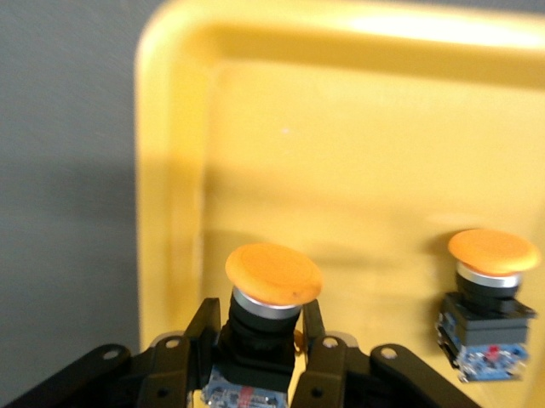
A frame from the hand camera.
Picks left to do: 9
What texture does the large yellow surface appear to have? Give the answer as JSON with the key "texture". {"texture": "smooth"}
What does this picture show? A black gripper is around one push button with an orange top, and a second similar button sits in a yellow tray.
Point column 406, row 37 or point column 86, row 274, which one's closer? Point column 406, row 37
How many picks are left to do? There are 9 picks left to do.
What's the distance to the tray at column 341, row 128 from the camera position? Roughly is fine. 17 centimeters
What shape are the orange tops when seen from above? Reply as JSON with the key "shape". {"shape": "round"}
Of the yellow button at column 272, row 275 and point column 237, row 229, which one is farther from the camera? Point column 237, row 229
